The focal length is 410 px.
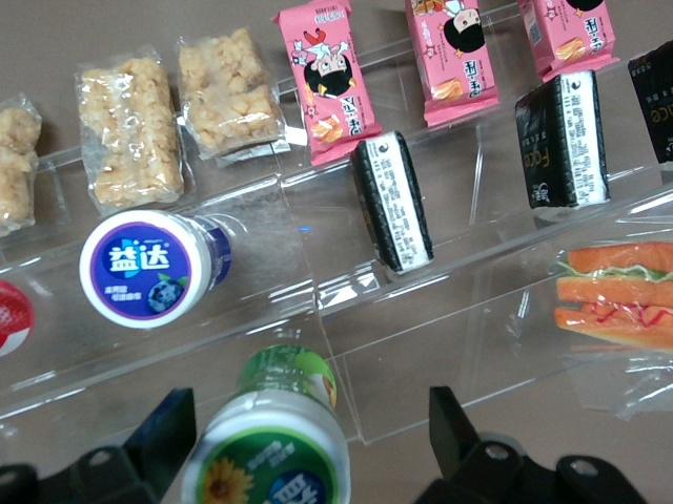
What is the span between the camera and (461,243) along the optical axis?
1.191 feet

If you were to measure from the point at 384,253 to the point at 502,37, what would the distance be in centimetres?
26.2

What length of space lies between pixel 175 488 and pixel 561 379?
1.127 feet

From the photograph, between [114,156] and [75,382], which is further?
[75,382]

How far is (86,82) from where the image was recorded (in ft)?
1.008

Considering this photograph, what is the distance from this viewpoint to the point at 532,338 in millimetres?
374

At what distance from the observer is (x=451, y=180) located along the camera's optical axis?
360mm

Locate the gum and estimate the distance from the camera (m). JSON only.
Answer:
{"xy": [274, 441], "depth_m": 0.127}

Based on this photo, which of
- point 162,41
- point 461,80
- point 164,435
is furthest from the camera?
point 162,41

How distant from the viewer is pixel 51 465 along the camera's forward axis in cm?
35.2

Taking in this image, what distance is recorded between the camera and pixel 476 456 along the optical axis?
0.094 metres

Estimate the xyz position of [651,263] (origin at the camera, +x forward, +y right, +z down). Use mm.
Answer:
(176, 136, 5)

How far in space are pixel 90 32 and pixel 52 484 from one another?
1.211 feet

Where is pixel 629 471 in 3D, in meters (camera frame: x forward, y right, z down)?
(0.388, 0.278, 0.212)

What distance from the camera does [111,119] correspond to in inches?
11.90

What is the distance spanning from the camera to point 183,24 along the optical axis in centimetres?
34.1

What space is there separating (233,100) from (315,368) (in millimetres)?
213

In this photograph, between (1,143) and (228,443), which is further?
(1,143)
